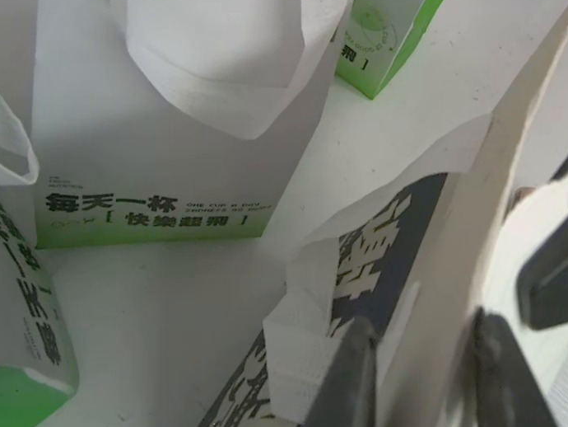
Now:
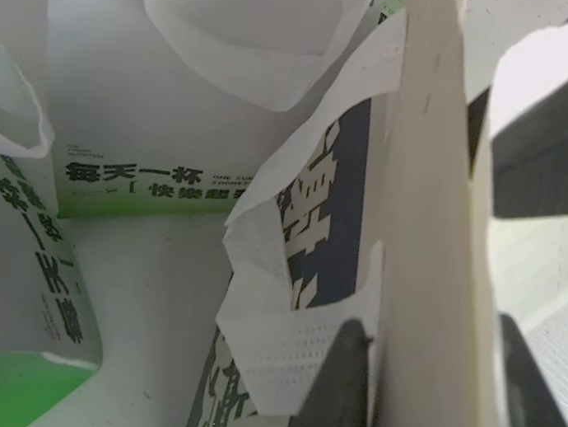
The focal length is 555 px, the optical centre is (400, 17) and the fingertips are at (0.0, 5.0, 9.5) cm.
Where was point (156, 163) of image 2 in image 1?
[133, 193]
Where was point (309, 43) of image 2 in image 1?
[275, 76]
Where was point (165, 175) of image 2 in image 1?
[140, 204]
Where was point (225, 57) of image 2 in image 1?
[200, 91]
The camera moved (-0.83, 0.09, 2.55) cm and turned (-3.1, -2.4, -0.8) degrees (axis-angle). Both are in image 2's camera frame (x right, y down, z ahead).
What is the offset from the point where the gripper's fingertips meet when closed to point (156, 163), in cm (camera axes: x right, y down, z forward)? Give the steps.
Match in image 1: (133, 193)
Lens distortion: small
Without the rotation = (133, 193) rotated by (3.1, 2.4, 0.8) degrees = (163, 154)
Disparity in y = 154 - 163 = -9 px, too small to triangulate
Depth ≈ 26.2 cm
Right of the camera ≈ -11.6 cm
Down from the camera ≈ 6.5 cm
From the fingertips = (right, down, depth) - fingertips = (-11.6, 6.5, 26.2) - (0.0, 5.0, 9.5) = (-11.6, 1.5, 16.7) cm
Is that point where the fingertips would close? no
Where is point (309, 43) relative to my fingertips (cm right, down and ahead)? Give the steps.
Match in image 1: (275, 76)
Lens distortion: small
Without the rotation = (275, 76) rotated by (3.1, 2.4, 0.8) degrees = (299, 44)
Disparity in x = 299 - 309 = -10 px
Pixels from centre = 299 - 400 = -101 px
Depth = (focal length × move right - pixels from centre × move ahead) / disparity = (555 × (-0.83) - (-101) × 2.55) / (-10) = (-460.65 - (-257.55)) / (-10) = -203.1 / (-10) = 20.3 cm
Right of the camera = (x - centre x) × depth / focal length = (309 - 400) × 20.3 / 555 = -3.3 cm
Down from the camera = (y - centre y) × depth / focal length = (43 - 17) × 20.3 / 555 = 1.0 cm
From the fingertips = (right, down, depth) - fingertips = (-3.3, 1.0, 20.3) - (0.0, 5.0, 9.5) = (-3.3, -4.0, 10.8) cm
Is that point where the fingertips would close? no
